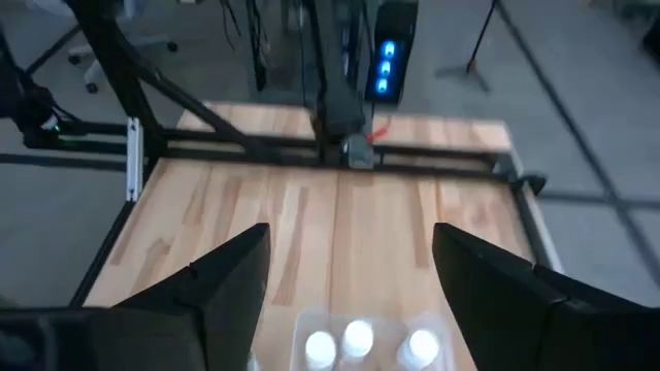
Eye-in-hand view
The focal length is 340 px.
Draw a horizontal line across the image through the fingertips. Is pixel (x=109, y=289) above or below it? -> below
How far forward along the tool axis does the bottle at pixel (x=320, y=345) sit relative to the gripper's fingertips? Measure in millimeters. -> 223
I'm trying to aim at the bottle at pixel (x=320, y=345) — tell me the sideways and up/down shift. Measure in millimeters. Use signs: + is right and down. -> (-22, 278)
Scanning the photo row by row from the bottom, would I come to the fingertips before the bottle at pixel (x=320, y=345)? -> no
